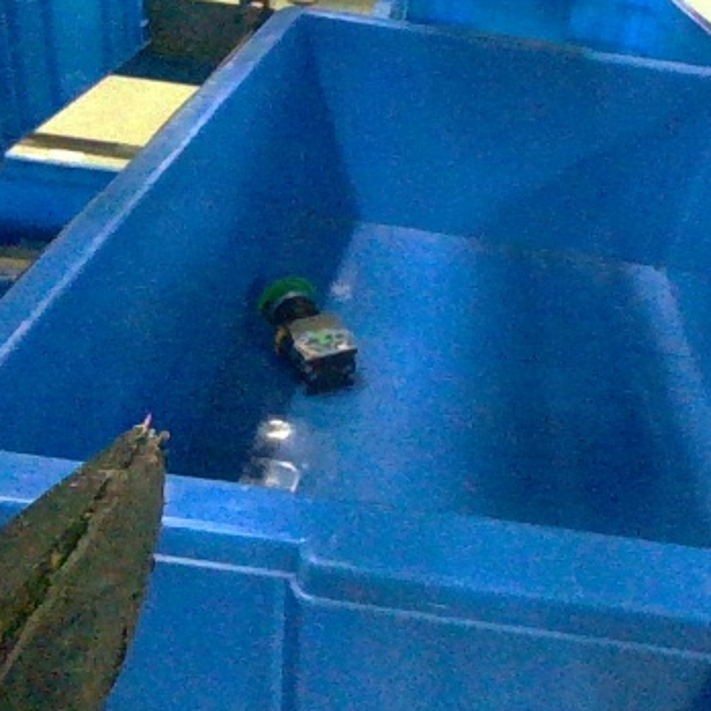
Can you tell how far the green-capped button at 307,336 is from the camera in centimeters? Number only.
49.8

left/right distance from the fingertips to the green-capped button at 307,336
I need it in centimeters. Number only. Positive means left.
8.9

